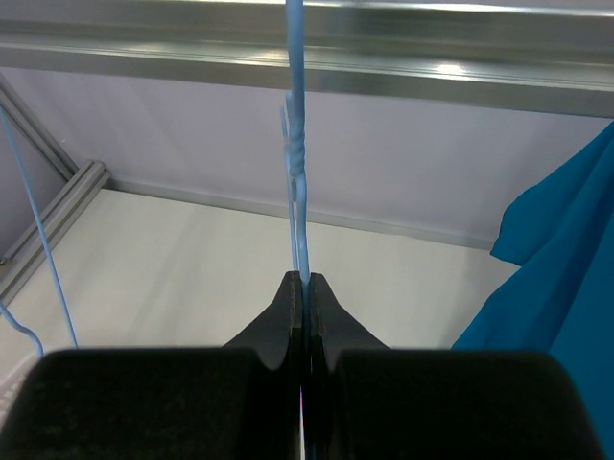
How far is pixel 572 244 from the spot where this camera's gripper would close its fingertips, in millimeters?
305

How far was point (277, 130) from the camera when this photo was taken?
0.57 m

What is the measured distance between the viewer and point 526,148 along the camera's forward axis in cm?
48.7

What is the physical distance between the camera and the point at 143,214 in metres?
0.73

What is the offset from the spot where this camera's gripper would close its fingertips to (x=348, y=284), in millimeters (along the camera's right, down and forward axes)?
(64, 63, 468)

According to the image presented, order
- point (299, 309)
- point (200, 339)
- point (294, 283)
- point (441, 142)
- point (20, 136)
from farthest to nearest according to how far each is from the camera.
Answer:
1. point (20, 136)
2. point (200, 339)
3. point (441, 142)
4. point (294, 283)
5. point (299, 309)

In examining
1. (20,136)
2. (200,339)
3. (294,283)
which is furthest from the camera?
(20,136)

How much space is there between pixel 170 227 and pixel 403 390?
0.73 m

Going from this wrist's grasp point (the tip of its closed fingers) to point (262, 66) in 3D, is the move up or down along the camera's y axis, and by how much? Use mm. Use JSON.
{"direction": "up", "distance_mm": 81}

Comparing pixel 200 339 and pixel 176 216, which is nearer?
pixel 200 339

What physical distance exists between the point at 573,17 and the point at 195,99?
534mm

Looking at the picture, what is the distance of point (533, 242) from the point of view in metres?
0.40

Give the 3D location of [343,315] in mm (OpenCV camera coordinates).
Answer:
(9, 22, 100)

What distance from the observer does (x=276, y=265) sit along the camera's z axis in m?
0.65

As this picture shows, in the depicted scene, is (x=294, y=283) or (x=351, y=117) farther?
(x=351, y=117)

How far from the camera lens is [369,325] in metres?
0.57

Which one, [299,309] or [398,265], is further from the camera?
[398,265]

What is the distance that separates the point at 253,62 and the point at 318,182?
1.674 ft

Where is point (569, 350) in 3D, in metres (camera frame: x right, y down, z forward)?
(0.223, 0.100, 0.320)

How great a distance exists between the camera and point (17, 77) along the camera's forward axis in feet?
2.03

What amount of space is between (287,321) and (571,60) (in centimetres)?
11.3

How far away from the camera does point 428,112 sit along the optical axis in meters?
0.48

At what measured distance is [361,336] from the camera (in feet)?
0.28

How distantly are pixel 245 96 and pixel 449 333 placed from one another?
0.46 m

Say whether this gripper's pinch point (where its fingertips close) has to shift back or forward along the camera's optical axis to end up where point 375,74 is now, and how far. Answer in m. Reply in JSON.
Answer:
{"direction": "back", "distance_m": 0.020}

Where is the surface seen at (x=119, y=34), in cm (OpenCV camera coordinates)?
(-7.4, -7.7, 14.3)

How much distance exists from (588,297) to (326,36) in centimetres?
31.1
